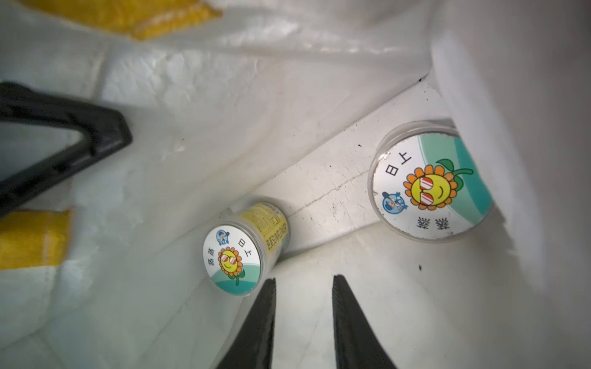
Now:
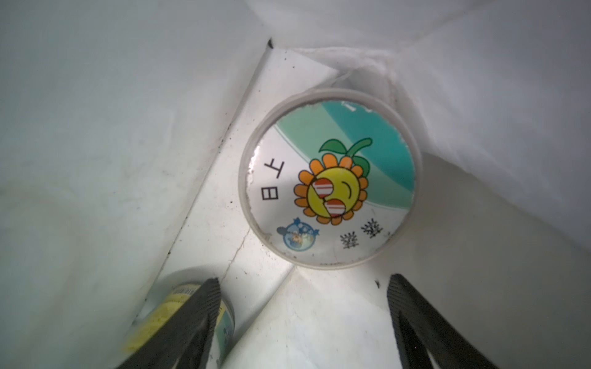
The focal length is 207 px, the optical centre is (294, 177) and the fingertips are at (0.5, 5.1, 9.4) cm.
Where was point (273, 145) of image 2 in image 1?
[410, 145]
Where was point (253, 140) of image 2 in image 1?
[399, 137]
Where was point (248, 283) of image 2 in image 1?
[310, 226]
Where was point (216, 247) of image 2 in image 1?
[302, 190]
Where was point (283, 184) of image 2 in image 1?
[402, 169]
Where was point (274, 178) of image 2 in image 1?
[400, 163]
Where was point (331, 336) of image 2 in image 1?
[369, 283]
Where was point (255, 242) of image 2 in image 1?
[329, 201]
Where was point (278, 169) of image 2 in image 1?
[405, 160]
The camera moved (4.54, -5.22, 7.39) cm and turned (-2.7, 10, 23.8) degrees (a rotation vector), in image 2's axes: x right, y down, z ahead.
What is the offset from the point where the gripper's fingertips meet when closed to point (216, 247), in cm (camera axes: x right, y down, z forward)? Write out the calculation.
Match in image 1: (302, 190)
Lens distortion: small
With the camera's turn undone = (302, 190) rotated by (2.7, -10, -23.8) degrees = (269, 184)
Disparity in y = 184 − 247 = -63 px
Pixels from centre = 184 − 177 = 7 px
Depth = (focal length × move down − pixels from centre × move ahead) ÷ disparity = (207 × (-5.22) − 7 × 7.39) ÷ (-63) = (-1080.54 − 51.73) ÷ (-63) = -1132.27 ÷ (-63) = 18.0 cm
Right of the camera ≈ -6.7 cm
Down from the camera ≈ 5.6 cm
Offset = (right, down, depth) − fingertips = (-6.7, 5.6, 18.0) − (0.5, 5.1, 9.4) = (-7.2, 0.5, 8.6) cm
Between the fingers? no
